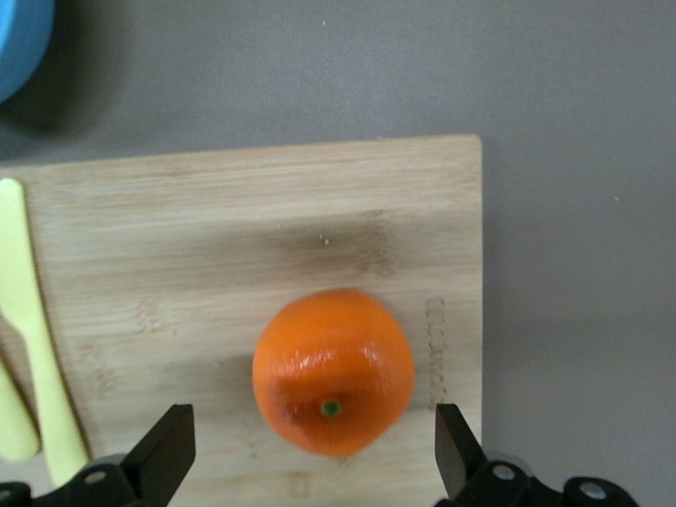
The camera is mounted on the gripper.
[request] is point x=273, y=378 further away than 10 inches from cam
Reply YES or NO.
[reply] NO
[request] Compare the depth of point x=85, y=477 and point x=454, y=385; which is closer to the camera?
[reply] Point x=85, y=477
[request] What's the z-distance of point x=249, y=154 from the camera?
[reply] 8.0 inches
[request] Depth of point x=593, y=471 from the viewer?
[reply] 10.4 inches
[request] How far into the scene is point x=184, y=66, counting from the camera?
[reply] 8.1 inches
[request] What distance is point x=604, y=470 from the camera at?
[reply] 10.4 inches
